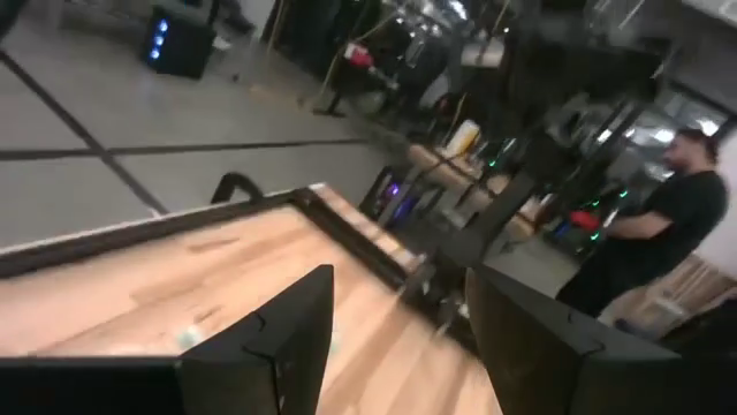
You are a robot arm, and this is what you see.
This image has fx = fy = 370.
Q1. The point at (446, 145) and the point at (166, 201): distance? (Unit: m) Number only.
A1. 1.661

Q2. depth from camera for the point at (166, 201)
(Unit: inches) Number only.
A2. 76.6

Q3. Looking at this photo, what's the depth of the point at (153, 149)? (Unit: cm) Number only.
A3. 226.0

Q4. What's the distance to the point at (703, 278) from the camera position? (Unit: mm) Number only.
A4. 3431

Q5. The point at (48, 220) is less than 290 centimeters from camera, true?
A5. Yes.

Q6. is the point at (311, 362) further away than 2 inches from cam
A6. Yes.

